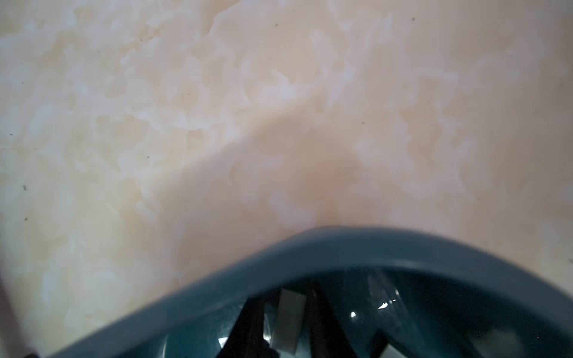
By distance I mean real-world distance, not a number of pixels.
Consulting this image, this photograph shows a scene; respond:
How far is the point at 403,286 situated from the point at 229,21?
15.0 cm

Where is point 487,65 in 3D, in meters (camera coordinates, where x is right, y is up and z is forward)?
(0.092, 0.048, 0.091)

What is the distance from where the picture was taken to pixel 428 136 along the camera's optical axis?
3.69 inches

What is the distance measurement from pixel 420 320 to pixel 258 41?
0.146m

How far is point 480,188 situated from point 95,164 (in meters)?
0.202

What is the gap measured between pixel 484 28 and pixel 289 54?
8.9 cm

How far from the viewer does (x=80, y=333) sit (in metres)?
0.117

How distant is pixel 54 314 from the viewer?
0.392 feet

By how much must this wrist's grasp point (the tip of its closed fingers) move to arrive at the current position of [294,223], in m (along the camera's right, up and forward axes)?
(0.006, 0.030, 0.006)

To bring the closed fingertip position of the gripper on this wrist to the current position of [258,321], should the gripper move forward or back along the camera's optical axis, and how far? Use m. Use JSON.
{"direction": "back", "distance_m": 0.020}

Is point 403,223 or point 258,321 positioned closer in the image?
point 258,321

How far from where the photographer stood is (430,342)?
88 millimetres

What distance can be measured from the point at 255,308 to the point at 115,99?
13.0 cm

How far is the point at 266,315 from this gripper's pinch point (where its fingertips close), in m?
0.014

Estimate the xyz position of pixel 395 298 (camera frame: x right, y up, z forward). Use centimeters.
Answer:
(5.0, -5.0, 9.0)

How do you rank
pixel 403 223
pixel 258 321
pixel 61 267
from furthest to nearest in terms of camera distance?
1. pixel 61 267
2. pixel 403 223
3. pixel 258 321

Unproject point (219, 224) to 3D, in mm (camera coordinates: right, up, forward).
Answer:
(-35, -23, 106)

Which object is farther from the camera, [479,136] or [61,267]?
[61,267]

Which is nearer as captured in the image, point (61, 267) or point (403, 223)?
point (403, 223)

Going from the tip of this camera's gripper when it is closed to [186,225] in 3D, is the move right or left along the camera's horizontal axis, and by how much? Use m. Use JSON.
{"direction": "left", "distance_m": 0.052}

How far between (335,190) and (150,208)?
3.98 inches

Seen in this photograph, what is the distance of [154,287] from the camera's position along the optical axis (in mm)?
111

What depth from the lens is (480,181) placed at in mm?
91

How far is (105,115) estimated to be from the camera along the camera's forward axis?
0.116 meters

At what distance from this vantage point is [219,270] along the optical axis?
0.106m

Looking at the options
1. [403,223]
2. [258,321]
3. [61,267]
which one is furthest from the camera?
[61,267]

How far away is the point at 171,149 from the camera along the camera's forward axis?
0.363 feet
